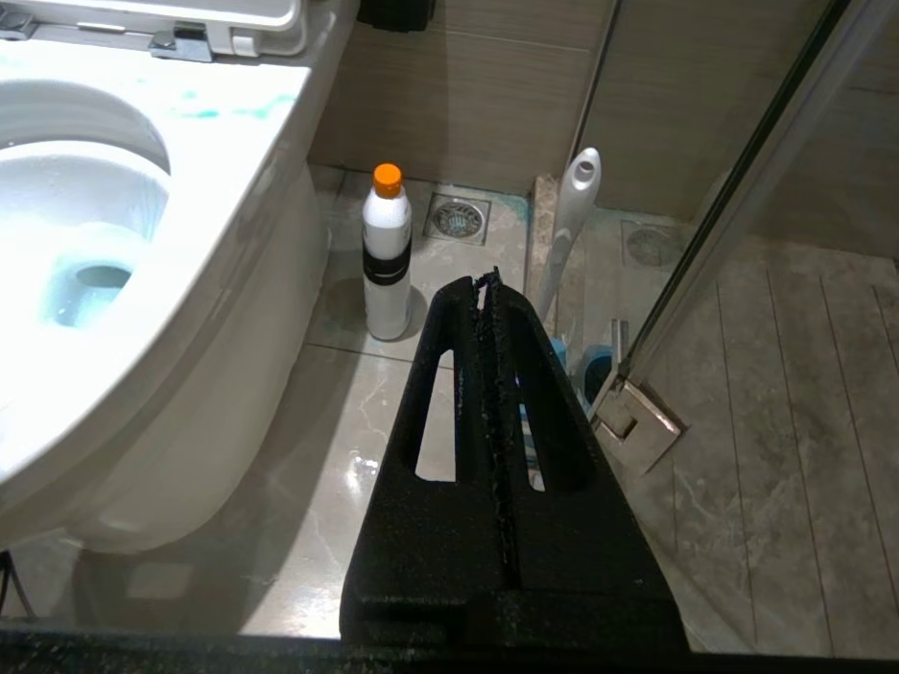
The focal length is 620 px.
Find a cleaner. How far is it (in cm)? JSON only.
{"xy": [388, 253], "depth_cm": 74.1}
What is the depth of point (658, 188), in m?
0.947
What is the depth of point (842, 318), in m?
0.928
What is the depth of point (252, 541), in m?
0.725
